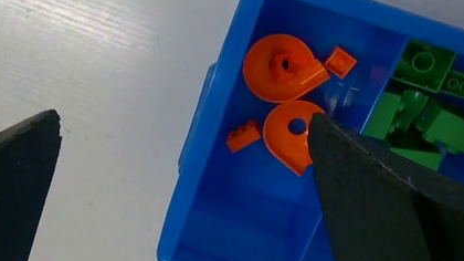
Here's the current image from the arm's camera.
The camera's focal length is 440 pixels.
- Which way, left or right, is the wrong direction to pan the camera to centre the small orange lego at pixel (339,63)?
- left
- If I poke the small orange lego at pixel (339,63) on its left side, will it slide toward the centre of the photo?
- no
